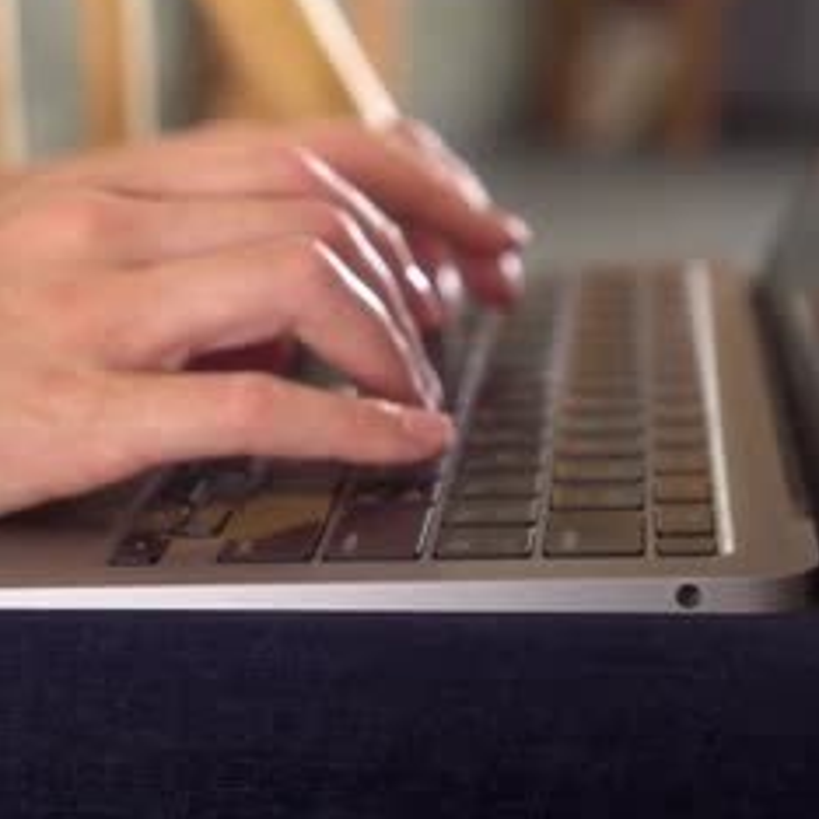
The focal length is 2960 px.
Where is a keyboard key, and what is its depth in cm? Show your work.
Pixel: (278, 530)
Edges: (218, 558), (330, 509)
Apparent size = √((330 − 218)² + (558 − 509)²) = 122 px
Physical size ≈ 2.1 cm
Depth = focal length × physical size ÷ apparent size = 2960 × 2.1 ÷ 122 = 51.0 cm
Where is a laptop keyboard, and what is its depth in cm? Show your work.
Pixel: (509, 460)
Edges: (110, 558), (698, 390)
Apparent size = √((698 − 110)² + (558 − 390)²) = 612 px
Physical size ≈ 11.1 cm
Depth = focal length × physical size ÷ apparent size = 2960 × 11.1 ÷ 612 = 53.7 cm
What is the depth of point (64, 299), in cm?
52.6
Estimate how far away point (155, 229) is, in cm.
55.2
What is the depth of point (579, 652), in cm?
46.2
